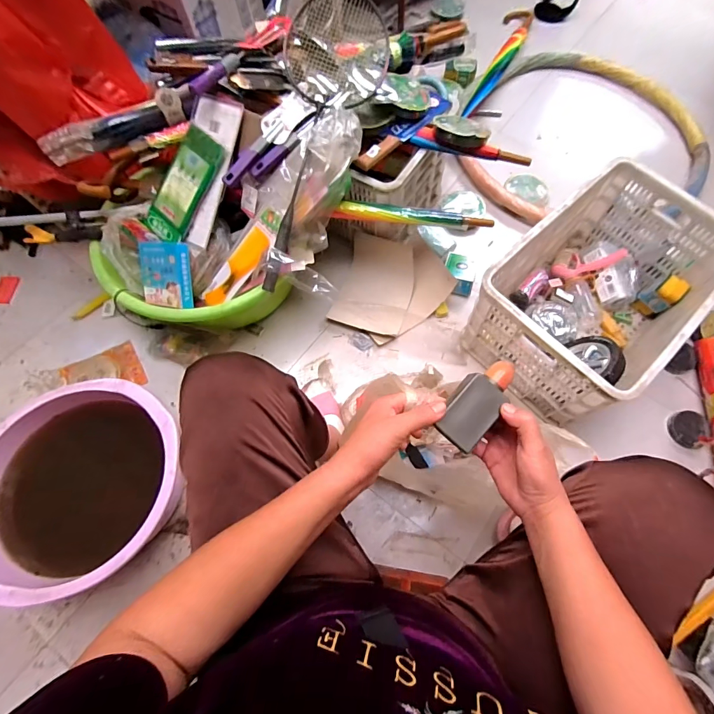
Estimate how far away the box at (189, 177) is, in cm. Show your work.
Opposite edges: (210, 136), (158, 239)
Real size: about 24.7 cm
Size in pixels = sqrt((210 - 158)^2 + (239 - 136)^2) = 115 px
Focal length: about 380 px
Depth = focal length * real size / size in pixels = 380 * 24.7 / 115 = 81.6 cm
